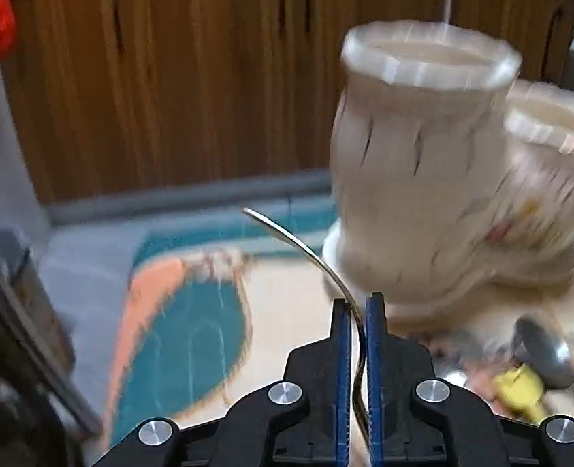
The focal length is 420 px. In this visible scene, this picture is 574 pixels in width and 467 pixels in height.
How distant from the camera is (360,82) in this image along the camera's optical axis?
174mm

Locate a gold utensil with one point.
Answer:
(291,234)

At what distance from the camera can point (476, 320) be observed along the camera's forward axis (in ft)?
0.771

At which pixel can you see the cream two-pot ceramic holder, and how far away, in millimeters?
[427,166], 170 millimeters

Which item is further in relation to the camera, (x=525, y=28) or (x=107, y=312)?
(x=107, y=312)

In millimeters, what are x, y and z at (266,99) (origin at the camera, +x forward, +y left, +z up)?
(1037, 59, 340)

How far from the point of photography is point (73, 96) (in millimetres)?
947

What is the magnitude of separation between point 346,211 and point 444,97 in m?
0.082

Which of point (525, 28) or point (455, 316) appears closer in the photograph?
point (455, 316)

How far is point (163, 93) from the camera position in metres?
0.986

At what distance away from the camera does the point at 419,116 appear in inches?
6.39

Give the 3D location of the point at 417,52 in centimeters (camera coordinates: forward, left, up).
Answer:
(20.2, -6.8, 9.7)

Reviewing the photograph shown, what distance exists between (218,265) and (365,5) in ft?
2.893

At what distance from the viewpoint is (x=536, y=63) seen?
63.3 centimetres

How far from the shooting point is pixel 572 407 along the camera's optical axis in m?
0.176

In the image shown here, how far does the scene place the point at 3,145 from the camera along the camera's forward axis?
911 mm

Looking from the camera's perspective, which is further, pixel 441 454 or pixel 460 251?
pixel 460 251

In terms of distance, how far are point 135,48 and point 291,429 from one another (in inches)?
40.48

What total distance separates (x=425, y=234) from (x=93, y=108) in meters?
1.026
